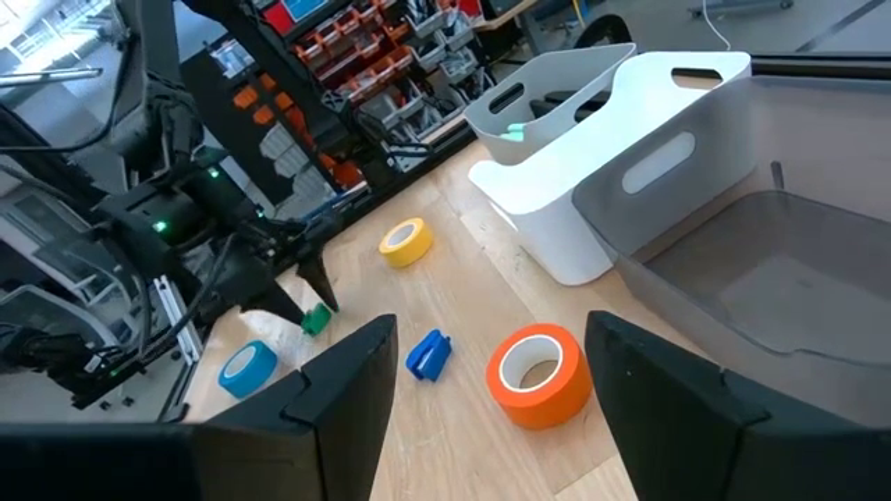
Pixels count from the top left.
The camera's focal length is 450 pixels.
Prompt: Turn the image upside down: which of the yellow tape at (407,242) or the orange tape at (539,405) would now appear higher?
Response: the orange tape

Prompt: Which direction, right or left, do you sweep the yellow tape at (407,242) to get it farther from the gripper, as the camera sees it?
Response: left

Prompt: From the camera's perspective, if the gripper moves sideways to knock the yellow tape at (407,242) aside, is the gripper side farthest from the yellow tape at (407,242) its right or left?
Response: right

